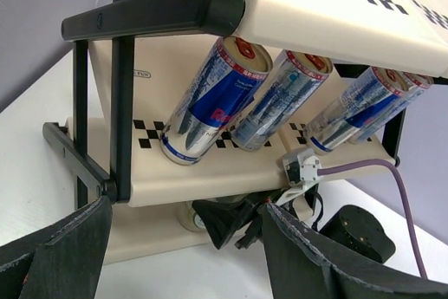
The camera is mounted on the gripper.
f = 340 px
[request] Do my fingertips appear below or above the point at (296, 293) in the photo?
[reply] above
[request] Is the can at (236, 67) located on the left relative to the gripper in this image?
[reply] no
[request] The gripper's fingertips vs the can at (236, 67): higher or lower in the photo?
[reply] lower
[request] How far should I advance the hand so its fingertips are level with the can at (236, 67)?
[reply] 14.3 cm
